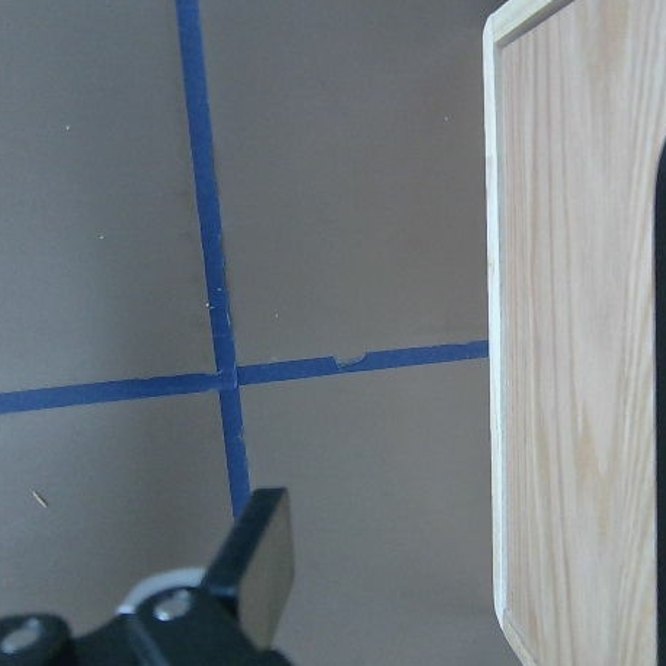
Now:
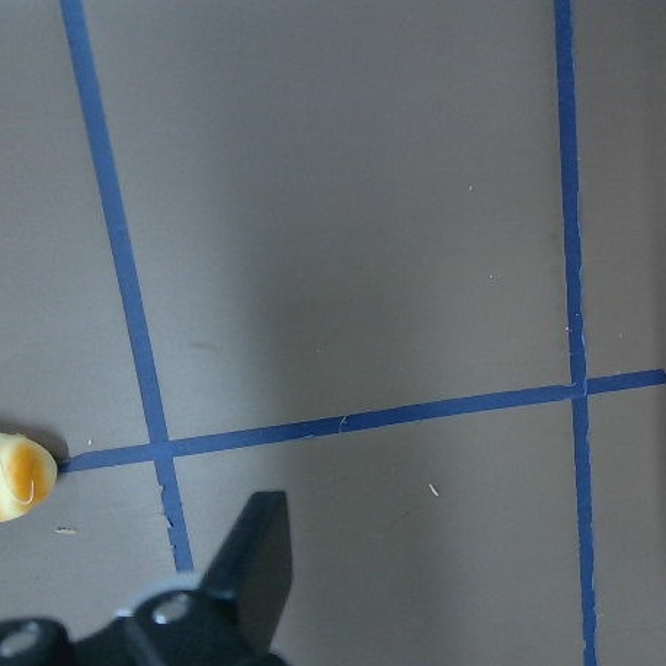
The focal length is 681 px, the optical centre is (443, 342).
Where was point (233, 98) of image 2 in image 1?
out of view
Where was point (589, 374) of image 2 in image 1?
[239, 361]
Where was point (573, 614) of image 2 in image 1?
hidden
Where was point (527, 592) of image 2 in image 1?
hidden
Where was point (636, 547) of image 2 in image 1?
[311, 567]
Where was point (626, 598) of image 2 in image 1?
[302, 628]
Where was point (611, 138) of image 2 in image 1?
[250, 82]
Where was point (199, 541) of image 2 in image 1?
out of view
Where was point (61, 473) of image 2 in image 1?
out of view
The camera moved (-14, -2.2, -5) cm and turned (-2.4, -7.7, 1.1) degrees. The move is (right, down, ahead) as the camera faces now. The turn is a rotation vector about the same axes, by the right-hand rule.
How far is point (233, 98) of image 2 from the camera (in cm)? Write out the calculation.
In image 1: out of view, so can't triangulate
Depth ≈ 33.6 cm
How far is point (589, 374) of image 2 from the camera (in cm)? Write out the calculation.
In image 1: (239, 361)
Lens distortion: small
Corrected for the turn = (239, 361) rotated by (2.4, 7.7, -1.1) degrees = (336, 335)
Parallax in x = 336 - 589 = -253 px
Pixels from centre = 336 - 443 = -107 px
Depth = (focal length * move right - pixels from centre * move ahead) / parallax = (681 * (-14) - (-107) * (-5)) / (-253) = (-9534 - 535) / (-253) = -10069 / (-253) = 39.8 cm
